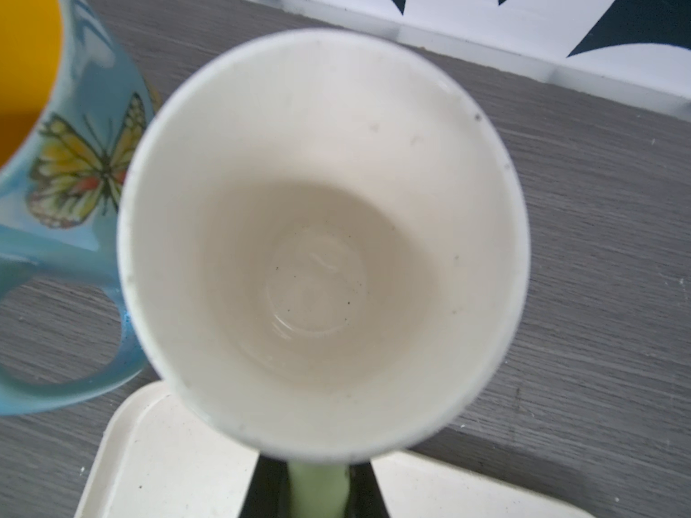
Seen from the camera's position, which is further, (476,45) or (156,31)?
(476,45)

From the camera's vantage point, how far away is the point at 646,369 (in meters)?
0.181

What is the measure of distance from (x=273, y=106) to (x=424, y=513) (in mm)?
190

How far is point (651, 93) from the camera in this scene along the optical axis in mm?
231

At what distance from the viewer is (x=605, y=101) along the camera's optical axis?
0.694 feet

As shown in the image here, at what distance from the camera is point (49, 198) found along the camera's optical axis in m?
0.075

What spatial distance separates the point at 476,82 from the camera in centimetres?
21.0

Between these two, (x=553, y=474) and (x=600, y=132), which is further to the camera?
(x=600, y=132)

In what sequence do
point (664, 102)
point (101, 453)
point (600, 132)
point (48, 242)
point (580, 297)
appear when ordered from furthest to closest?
point (664, 102)
point (600, 132)
point (580, 297)
point (101, 453)
point (48, 242)

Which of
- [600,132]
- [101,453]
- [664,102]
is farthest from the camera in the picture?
[664,102]

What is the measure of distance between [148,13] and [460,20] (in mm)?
220

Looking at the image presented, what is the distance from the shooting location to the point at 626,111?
21.1cm

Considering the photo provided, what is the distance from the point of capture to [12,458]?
0.156 meters

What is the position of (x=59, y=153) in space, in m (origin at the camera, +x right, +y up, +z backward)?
(-0.070, 0.024, -0.072)

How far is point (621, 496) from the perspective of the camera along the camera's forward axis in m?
0.167

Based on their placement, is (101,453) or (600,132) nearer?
(101,453)

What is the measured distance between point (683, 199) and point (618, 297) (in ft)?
0.250

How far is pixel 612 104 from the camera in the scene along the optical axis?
0.694 ft

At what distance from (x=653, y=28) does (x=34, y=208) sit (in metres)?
0.326

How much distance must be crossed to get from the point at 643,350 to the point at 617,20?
0.193 metres

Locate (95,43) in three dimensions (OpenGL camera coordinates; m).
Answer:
(-0.066, 0.054, -0.079)

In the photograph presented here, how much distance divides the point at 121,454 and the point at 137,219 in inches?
6.46

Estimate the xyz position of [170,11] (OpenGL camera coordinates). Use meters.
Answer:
(-0.122, 0.161, -0.210)
